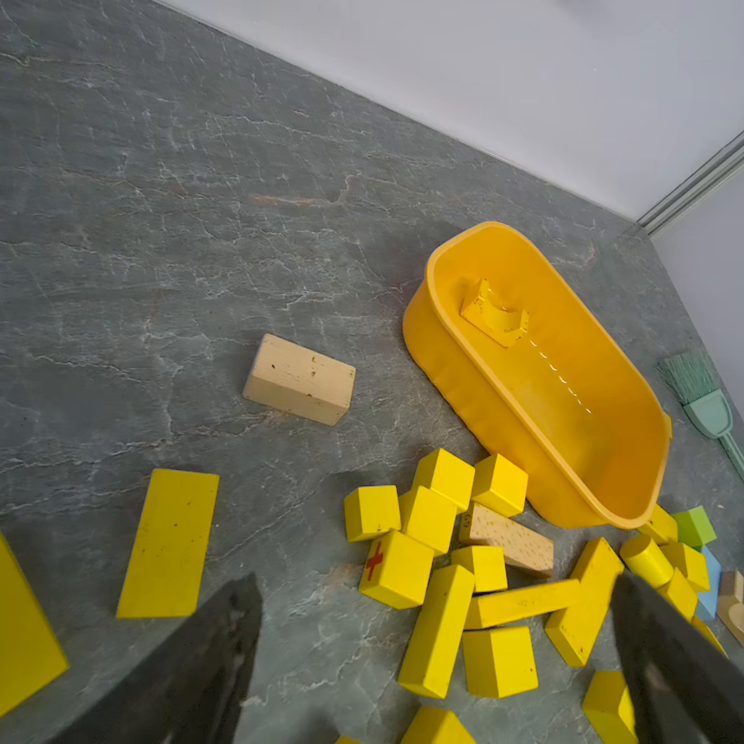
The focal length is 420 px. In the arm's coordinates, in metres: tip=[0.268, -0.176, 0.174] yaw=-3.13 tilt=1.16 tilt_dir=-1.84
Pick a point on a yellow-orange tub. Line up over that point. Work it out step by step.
Yellow-orange tub: pixel (461, 385)
Spot straight below the gripper: (255, 643)
Offset right in the picture: about 0.105 m
Offset up in the picture: about 0.152 m
Picture right, in the arm's axes = (cos(yaw), sin(yaw)) = (cos(-3.13), sin(-3.13)) = (-1.000, -0.012)
Picture up, in the arm's axes = (-sin(yaw), cos(yaw)) = (0.012, -1.000)
Move = offset right * picture right + offset up * picture up = 0.105 * (-1.000, -0.012) + 0.152 * (0.012, -1.000) = (-0.103, -0.153) m
New position = tip + move = (0.268, -0.176) + (-0.103, -0.153) = (0.165, -0.329) m
Distance to move = sqrt((-0.103)^2 + (-0.153)^2) = 0.184 m
Lined up before the move (within 0.02 m)? 0.184 >= 0.02, so no
